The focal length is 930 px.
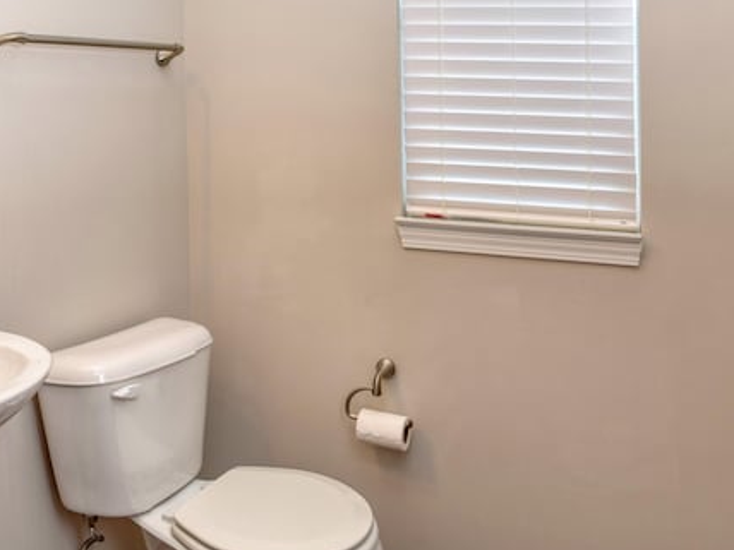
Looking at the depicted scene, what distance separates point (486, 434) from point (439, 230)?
0.50 m

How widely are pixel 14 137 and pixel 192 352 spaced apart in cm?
64

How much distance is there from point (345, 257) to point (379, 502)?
63cm

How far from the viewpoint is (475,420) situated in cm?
225

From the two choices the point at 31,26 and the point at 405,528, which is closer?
the point at 31,26

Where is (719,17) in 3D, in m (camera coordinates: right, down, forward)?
(0.70, -0.51, 1.89)

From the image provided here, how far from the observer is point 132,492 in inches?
81.4

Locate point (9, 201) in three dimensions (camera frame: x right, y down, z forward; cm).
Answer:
(-79, -16, 200)

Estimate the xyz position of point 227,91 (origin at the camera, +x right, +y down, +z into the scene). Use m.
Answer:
(-0.37, -0.48, 2.41)

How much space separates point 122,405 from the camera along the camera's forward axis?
6.58ft

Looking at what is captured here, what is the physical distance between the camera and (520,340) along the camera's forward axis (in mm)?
2174

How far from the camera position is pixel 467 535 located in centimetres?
230

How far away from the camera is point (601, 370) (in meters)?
2.10

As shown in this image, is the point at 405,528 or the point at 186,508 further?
the point at 405,528

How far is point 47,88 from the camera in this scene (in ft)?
6.76

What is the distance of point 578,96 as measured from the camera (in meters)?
2.03

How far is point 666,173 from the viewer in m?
1.97

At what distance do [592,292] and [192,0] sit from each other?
4.17ft

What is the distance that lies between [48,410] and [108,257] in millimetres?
427

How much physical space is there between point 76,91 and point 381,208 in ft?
2.56
